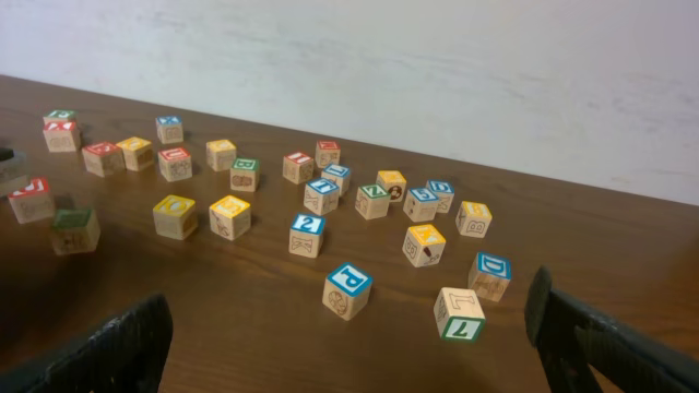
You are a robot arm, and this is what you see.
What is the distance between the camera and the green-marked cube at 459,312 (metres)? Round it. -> 0.28
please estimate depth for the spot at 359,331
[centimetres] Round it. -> 29
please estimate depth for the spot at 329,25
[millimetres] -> 538
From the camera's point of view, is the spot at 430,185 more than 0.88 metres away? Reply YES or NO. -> NO
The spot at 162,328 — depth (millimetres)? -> 86
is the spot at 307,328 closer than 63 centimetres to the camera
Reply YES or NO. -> YES
